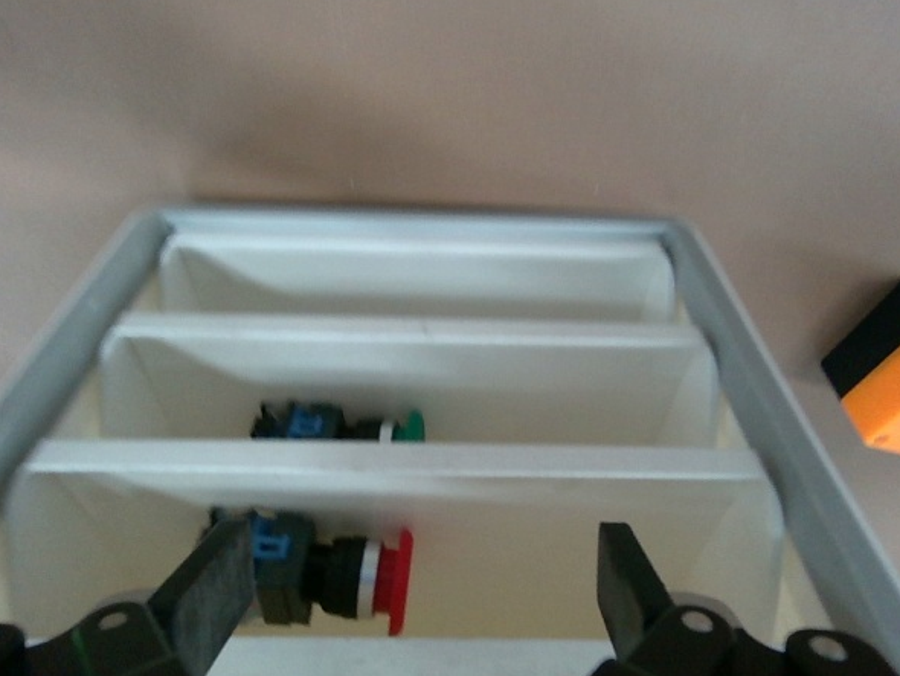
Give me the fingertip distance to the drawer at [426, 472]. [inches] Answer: 1.6 in
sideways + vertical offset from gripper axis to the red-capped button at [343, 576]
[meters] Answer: 0.032 m left, then 0.029 m down
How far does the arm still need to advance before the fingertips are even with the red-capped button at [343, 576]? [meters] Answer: 0.045 m
